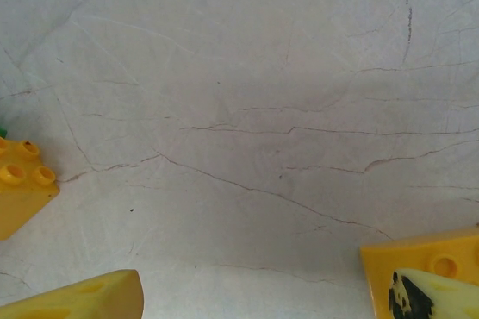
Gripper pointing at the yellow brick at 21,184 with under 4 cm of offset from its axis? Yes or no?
No.
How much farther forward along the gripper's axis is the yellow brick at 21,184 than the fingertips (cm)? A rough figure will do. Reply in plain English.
The remaining forward travel before the fingers are even with the yellow brick at 21,184 is 6 cm.
